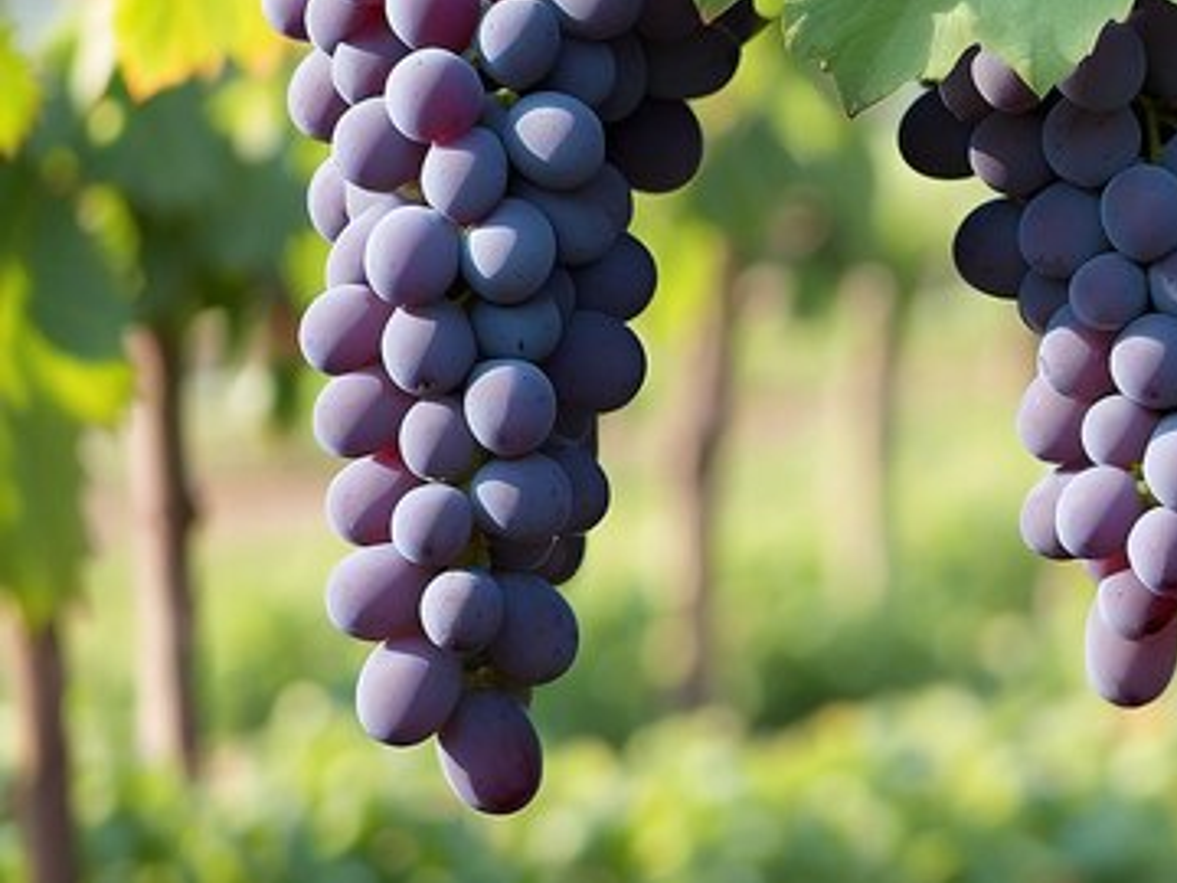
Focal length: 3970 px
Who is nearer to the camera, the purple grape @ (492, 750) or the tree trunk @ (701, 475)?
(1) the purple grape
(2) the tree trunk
1
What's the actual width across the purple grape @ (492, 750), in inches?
0.8 in
